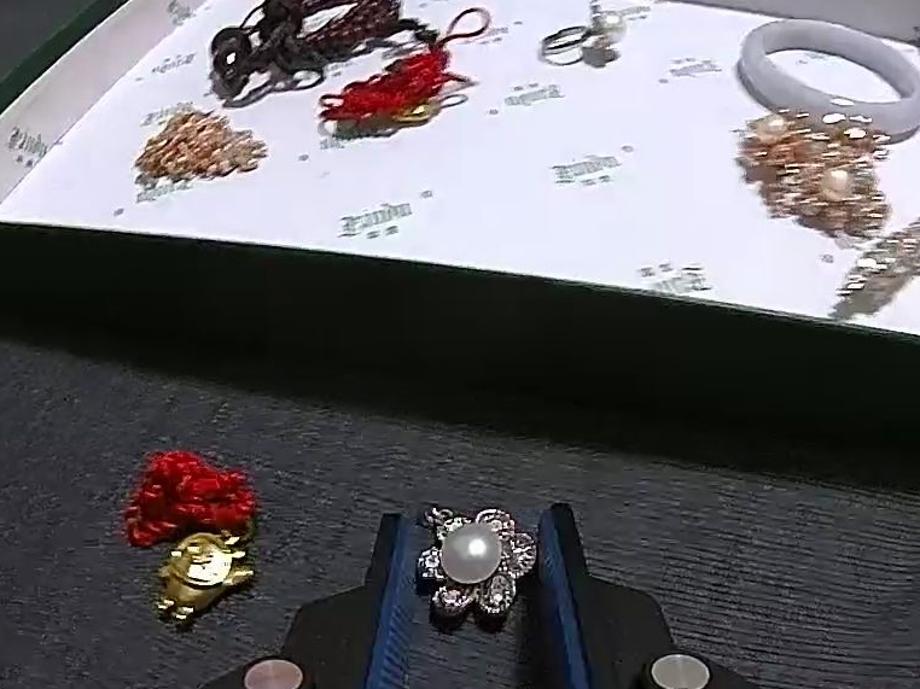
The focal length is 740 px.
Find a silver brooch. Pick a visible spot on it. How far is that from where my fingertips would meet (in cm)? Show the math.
Where the fingertips would meet: pixel (483, 557), depth ≈ 12.9 cm
Silver brooch: pixel (477, 559), depth ≈ 12.3 cm
Forward = object depth - fingertip depth = 12.3 - 12.9 = -0.6 cm
Right of the fingertips ≈ -0.1 cm
Down from the fingertips ≈ -0.2 cm
Distance = √(forward² + right² + down²) = √((-0.6)² + (-0.1)² + (-0.2)²) = 0.6 cm
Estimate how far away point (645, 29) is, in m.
0.25
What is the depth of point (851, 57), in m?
0.24
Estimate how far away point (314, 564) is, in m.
0.13
